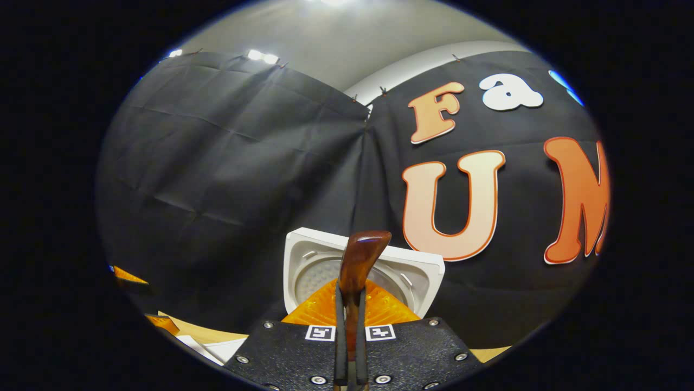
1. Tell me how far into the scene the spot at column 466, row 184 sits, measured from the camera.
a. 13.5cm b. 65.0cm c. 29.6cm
c
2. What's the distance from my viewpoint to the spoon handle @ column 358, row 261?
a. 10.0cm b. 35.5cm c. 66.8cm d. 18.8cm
a
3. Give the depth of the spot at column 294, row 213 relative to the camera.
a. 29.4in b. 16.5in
a
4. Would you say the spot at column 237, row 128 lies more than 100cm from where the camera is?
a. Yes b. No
b
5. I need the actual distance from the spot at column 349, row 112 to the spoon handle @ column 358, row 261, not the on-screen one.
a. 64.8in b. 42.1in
b
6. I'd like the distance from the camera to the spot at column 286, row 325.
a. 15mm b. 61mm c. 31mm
b
